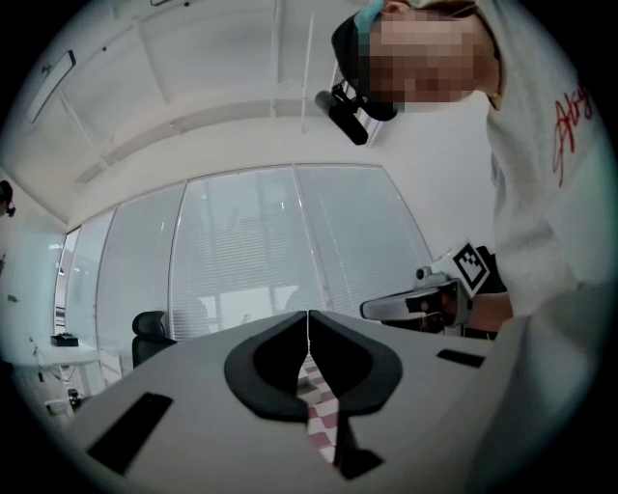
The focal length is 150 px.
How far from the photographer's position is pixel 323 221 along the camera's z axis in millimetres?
1156

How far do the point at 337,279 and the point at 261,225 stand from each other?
692mm

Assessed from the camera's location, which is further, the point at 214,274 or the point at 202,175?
the point at 202,175

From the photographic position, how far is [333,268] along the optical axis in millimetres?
1015

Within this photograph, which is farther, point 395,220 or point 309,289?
point 395,220

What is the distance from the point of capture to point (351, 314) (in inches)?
35.47

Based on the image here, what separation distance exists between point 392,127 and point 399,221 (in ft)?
4.19

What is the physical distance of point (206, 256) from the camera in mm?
932

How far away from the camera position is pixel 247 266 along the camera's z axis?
3.112 ft

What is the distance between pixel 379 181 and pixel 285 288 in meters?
1.46

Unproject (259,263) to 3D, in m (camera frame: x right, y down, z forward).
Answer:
(-0.332, 0.135, 0.968)

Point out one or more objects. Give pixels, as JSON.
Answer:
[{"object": "dark office chair", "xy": [150, 334]}]

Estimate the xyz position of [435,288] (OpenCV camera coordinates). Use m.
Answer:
(0.165, 0.058, 0.148)

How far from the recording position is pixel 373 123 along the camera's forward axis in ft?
4.62

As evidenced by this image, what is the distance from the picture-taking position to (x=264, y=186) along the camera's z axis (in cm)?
122.6

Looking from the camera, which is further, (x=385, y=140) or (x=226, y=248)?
(x=385, y=140)

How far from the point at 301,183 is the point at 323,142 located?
80.5cm

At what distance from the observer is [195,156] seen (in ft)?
4.21
